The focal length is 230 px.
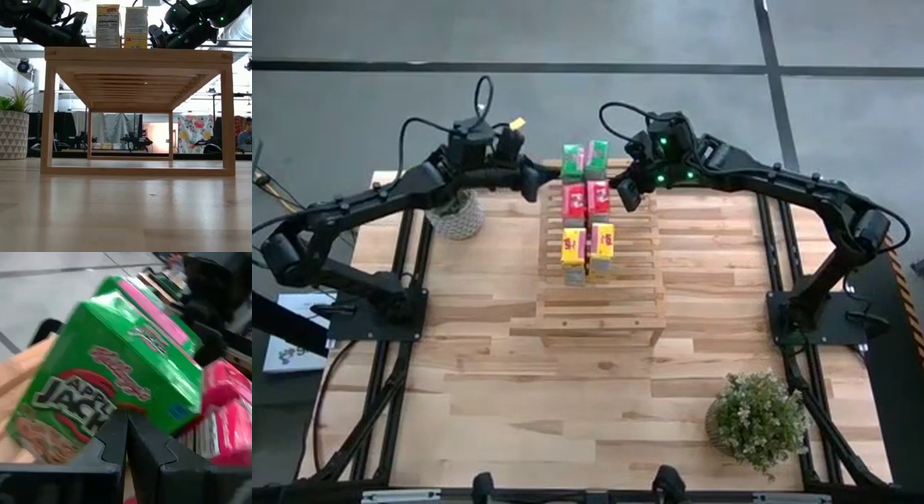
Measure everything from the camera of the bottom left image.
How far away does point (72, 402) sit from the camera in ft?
0.382

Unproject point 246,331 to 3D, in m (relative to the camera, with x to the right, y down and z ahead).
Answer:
(0.121, -0.047, 0.238)

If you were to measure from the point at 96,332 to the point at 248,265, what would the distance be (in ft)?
0.530

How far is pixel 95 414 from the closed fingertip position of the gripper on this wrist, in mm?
17

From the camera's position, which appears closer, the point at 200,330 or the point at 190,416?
the point at 190,416

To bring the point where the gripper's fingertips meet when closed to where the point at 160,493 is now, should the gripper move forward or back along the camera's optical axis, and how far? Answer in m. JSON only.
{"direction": "back", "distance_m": 0.049}

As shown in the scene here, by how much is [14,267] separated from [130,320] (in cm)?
271.9

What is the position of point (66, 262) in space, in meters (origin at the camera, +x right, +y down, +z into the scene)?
(-0.854, -1.634, 3.150)

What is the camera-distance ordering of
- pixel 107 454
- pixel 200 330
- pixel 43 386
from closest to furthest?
pixel 107 454 < pixel 43 386 < pixel 200 330

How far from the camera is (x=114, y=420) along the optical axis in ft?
0.288

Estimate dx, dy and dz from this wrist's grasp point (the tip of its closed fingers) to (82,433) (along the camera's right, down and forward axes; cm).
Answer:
(-2.5, 1.0, 1.2)

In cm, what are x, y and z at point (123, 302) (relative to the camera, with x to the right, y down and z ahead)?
(-0.2, -3.9, 11.9)

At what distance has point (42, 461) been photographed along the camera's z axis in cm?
14.3

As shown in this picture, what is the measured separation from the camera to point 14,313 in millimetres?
1839

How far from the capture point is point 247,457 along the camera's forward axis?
0.322 ft

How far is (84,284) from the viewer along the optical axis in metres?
3.036

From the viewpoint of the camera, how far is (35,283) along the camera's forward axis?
2333mm

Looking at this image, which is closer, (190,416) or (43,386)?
(190,416)

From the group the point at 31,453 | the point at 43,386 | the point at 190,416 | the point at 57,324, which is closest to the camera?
the point at 190,416

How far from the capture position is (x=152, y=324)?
124 mm

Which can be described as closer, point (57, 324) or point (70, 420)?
point (70, 420)

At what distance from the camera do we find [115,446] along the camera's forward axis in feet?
0.219

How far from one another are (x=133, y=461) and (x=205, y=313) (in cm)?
17.7

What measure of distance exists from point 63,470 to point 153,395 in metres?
0.070

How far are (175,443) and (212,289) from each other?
0.631 ft

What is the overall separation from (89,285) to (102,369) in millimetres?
3307

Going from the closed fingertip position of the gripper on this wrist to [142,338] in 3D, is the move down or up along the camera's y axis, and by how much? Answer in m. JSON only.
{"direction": "up", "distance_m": 0.038}
